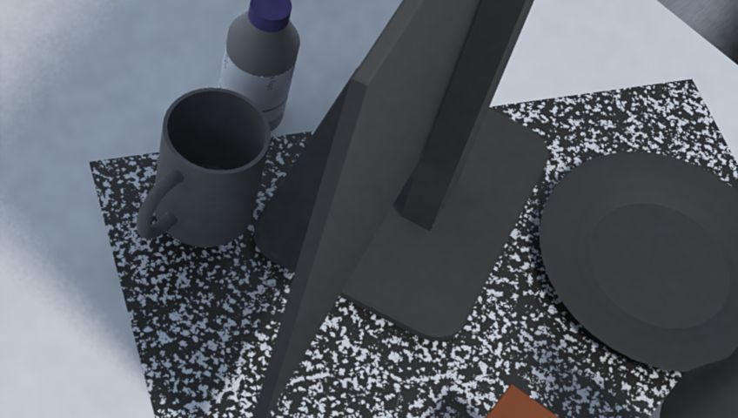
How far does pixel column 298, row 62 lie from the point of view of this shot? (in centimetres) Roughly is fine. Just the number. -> 117
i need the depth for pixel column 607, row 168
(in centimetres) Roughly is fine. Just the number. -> 115
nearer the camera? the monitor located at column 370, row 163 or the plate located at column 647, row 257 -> monitor
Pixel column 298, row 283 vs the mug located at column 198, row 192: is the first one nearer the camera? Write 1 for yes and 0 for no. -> 1
